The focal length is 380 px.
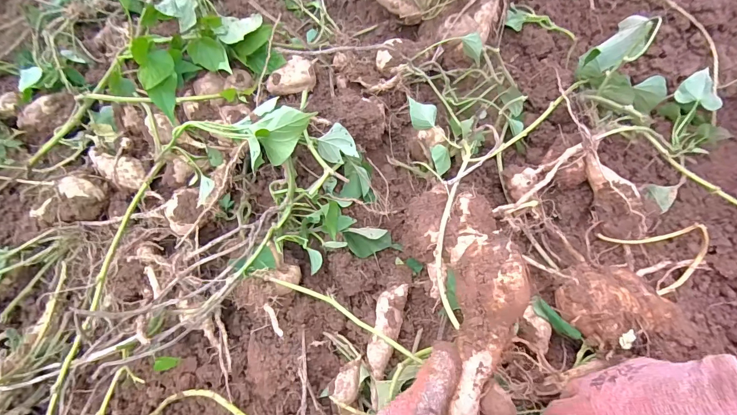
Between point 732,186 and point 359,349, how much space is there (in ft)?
1.68

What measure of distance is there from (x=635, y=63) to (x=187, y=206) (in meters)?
0.72

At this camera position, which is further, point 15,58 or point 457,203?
point 15,58

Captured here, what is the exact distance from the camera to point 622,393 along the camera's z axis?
263mm

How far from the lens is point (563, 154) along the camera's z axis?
0.49 metres

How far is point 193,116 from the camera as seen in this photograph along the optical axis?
0.51 metres

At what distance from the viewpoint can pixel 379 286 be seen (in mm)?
495

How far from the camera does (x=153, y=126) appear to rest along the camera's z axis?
0.47m

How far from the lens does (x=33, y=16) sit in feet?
2.60

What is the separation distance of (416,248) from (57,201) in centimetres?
50.4

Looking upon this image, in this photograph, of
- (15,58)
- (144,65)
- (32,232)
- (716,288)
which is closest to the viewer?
(144,65)

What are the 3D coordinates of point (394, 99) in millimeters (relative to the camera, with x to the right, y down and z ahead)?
(40, -165, 583)

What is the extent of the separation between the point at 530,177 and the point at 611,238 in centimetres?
12.5

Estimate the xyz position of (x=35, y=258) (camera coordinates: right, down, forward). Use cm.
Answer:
(-44.2, 6.7, 50.3)

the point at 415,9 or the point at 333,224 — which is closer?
the point at 333,224

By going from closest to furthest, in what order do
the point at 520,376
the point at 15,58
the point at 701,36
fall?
the point at 520,376 → the point at 701,36 → the point at 15,58

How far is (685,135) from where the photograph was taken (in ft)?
1.63

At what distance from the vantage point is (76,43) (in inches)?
30.42

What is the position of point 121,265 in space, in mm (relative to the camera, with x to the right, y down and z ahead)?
(-322, 76, 496)

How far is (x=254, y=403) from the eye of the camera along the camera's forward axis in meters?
0.44

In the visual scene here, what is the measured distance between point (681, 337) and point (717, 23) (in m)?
0.53

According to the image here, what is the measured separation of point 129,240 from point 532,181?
1.817 ft

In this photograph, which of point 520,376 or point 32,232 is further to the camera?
point 32,232
